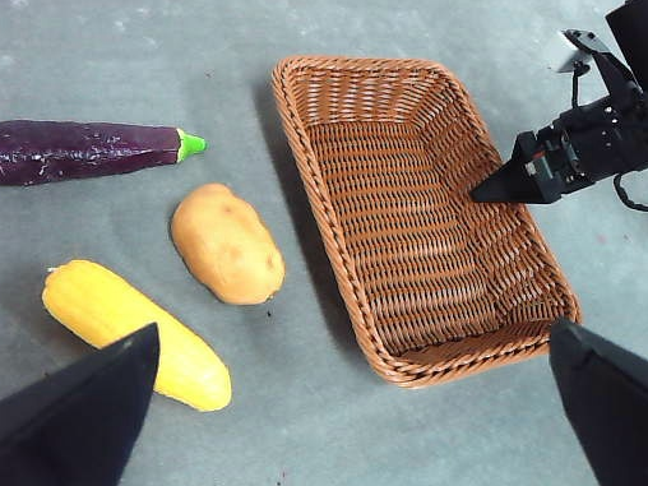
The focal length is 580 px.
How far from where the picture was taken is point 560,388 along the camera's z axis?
0.12 m

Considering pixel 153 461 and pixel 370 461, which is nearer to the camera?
pixel 153 461

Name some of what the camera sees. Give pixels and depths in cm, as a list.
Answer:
- basket (422,338): 46.1 cm
- eggplant (65,152): 41.7 cm

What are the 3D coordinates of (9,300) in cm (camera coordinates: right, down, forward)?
(-20.0, 3.6, 38.6)

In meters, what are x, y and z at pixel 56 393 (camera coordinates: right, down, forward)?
(-0.043, 0.024, 0.098)

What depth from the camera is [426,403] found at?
1.447 feet

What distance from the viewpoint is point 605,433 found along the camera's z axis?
4.22 inches

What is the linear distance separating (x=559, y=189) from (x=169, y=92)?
13.37 inches

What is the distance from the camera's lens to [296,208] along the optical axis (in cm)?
49.6

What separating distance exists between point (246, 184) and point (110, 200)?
10.7 cm

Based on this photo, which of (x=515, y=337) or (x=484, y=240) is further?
(x=484, y=240)

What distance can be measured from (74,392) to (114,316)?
27.4cm

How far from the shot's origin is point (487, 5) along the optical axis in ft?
2.50

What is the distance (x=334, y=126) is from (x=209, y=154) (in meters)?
0.12

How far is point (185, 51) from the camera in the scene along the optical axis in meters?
0.55

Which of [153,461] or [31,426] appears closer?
[31,426]

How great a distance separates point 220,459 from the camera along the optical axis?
14.82 inches

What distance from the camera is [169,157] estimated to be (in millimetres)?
461
